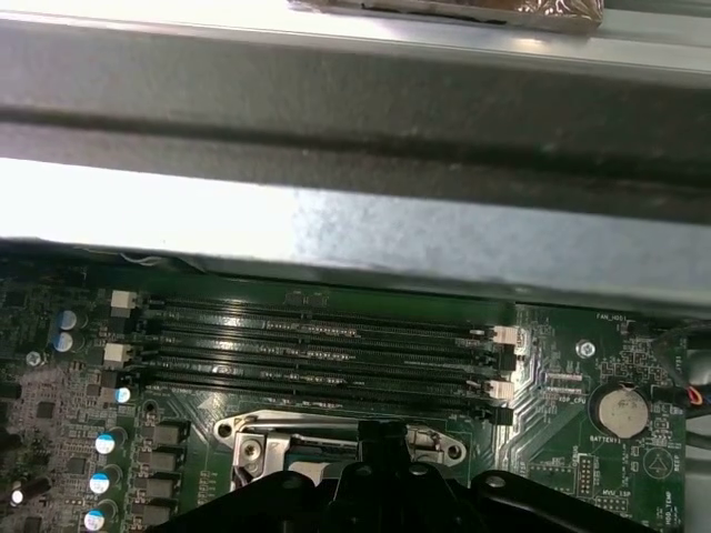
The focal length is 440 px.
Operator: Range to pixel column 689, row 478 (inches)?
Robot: That's 7.6 in.
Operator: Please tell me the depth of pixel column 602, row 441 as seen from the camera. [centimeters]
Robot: Roughly 18.0 cm from the viewpoint.
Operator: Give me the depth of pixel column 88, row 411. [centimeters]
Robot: Close to 18.0 cm.
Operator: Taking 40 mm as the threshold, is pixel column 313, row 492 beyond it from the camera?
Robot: Yes.
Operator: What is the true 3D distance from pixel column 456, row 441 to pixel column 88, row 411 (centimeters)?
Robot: About 15.1 cm apart.
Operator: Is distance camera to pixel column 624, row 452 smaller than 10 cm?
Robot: No.
